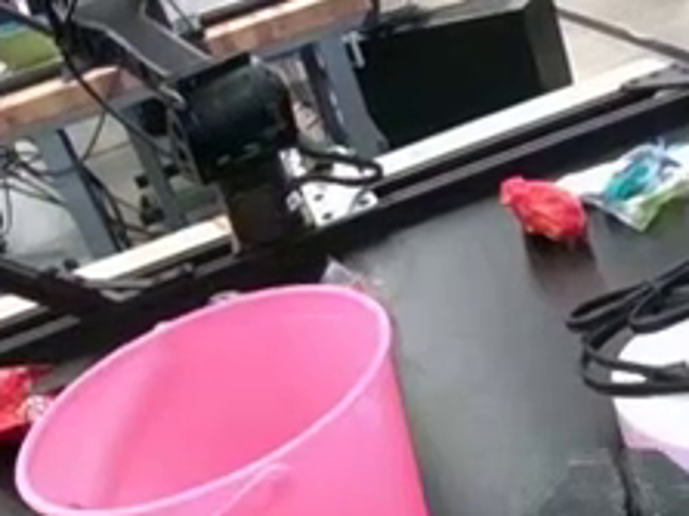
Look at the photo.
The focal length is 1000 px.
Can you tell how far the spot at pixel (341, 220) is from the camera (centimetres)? 79.5 centimetres.
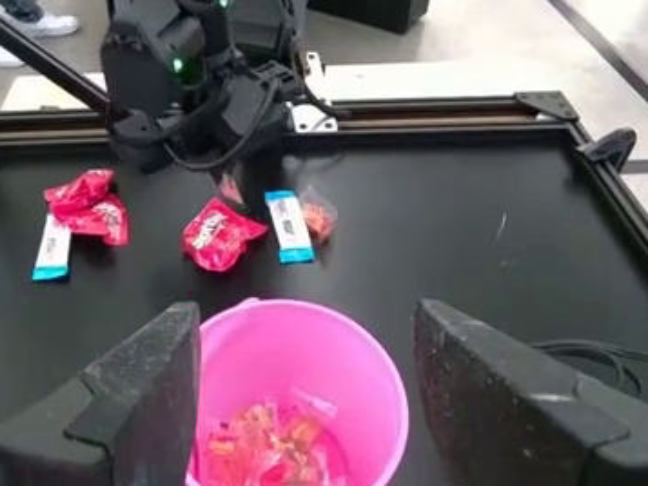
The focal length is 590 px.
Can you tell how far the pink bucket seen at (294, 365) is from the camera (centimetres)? 42.0 centimetres.
